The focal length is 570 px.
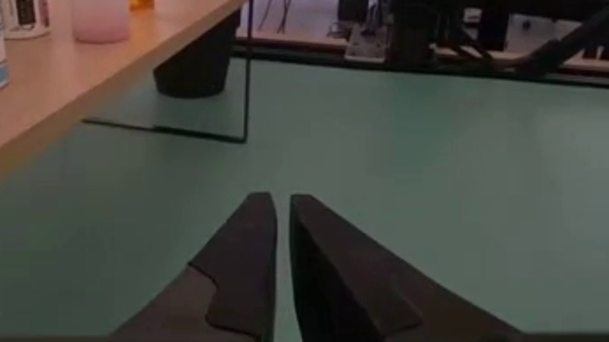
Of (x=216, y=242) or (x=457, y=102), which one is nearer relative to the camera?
(x=216, y=242)

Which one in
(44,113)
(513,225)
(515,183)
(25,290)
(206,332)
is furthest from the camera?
(515,183)

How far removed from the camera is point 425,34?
733 millimetres

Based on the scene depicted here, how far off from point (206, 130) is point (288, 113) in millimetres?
96

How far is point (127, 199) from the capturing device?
1.407ft

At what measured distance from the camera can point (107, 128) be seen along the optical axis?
21.24 inches

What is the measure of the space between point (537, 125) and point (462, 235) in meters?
0.242

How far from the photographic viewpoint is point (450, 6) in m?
0.732

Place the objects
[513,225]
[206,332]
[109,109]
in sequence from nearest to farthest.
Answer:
[206,332] < [513,225] < [109,109]

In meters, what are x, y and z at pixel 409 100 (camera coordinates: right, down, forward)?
(0.115, -0.080, 0.650)

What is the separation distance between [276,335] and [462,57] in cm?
55.1

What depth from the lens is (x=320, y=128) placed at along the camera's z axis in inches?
22.53

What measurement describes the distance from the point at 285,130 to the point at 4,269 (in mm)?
296

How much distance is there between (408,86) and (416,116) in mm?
89

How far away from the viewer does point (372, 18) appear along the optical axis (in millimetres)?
872

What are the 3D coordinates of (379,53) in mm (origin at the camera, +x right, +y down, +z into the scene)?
(100, -161, 780)

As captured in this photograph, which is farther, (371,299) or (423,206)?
(423,206)

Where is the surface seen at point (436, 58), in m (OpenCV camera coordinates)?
(0.169, -0.148, 0.759)

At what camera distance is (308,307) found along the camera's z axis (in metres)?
0.092

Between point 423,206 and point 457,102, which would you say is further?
point 457,102

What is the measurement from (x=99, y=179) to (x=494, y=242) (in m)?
0.303

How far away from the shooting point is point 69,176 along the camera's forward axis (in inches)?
17.76

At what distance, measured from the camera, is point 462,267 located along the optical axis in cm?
38.9
